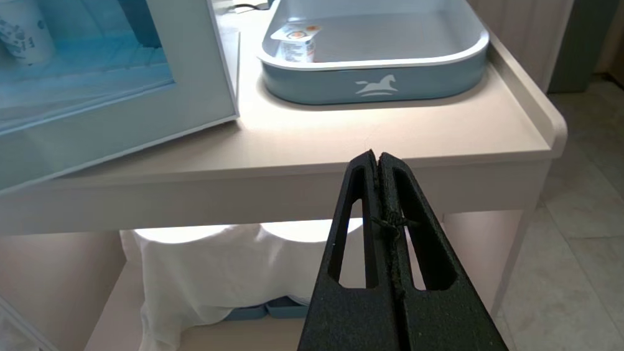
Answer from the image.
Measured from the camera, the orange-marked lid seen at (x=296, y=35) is 0.596 meters away.
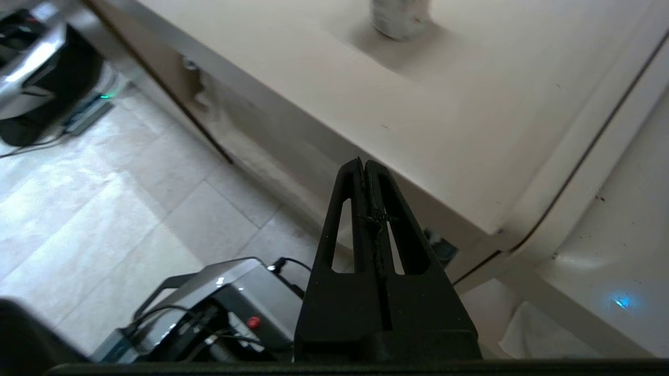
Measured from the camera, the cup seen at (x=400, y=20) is 0.267 meters away.
